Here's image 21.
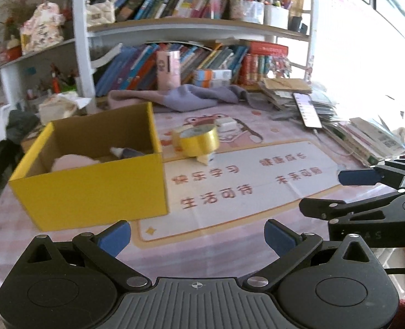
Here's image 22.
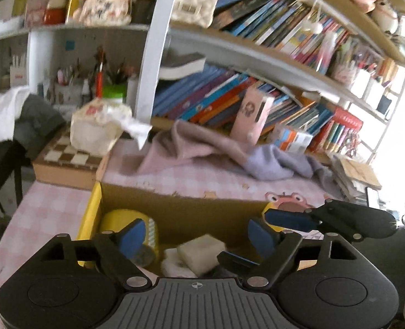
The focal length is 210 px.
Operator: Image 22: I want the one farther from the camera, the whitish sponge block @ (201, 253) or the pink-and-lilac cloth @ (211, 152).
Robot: the pink-and-lilac cloth
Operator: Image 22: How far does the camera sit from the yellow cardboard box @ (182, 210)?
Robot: about 26.1 cm
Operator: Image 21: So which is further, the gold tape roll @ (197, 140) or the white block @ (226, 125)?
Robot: the white block
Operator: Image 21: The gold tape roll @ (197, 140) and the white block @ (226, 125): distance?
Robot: about 16.9 cm
